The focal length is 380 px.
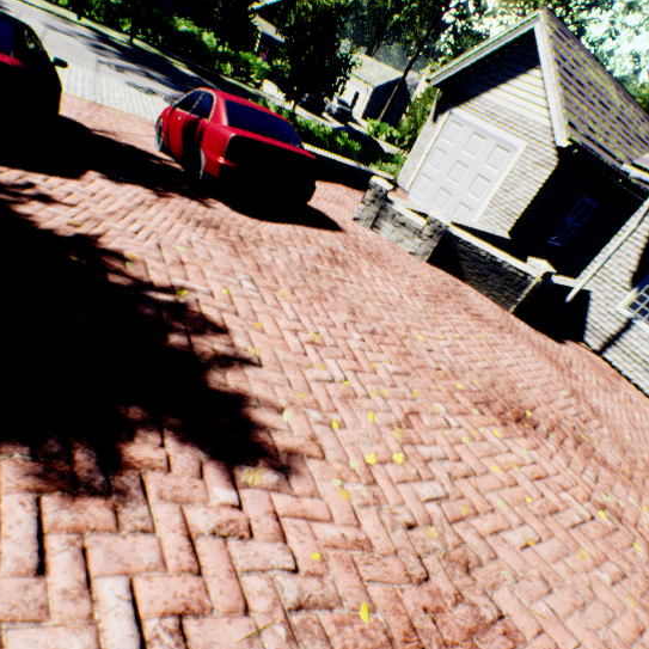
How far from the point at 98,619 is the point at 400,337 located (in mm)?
3861

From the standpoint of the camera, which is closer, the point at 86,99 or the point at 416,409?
the point at 416,409

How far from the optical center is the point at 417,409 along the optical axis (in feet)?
12.9

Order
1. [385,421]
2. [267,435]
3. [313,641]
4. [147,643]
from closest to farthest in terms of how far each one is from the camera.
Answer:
[147,643] < [313,641] < [267,435] < [385,421]

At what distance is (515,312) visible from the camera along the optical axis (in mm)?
7710

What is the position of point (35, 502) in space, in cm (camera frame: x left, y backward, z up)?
(151, -212, -93)

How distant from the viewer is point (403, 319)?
5.33 meters

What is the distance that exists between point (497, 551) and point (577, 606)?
0.74m

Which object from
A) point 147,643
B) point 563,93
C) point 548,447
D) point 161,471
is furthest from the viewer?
point 563,93

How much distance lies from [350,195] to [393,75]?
38.0 meters

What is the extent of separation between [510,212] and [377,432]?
30.2 ft

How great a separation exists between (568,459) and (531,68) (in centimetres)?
1041

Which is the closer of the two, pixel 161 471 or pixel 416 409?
pixel 161 471

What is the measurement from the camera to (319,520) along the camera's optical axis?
8.63 ft

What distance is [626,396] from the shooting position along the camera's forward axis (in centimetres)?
717

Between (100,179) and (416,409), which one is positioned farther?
(100,179)

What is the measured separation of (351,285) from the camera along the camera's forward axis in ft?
18.2

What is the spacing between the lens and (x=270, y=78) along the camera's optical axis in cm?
3627

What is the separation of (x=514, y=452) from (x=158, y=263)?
432 centimetres

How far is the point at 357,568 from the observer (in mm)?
2480

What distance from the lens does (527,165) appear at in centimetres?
986

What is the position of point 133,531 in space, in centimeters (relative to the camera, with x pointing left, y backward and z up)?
(104, -219, -113)

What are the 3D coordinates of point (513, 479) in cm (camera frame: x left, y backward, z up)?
(-187, -373, -153)
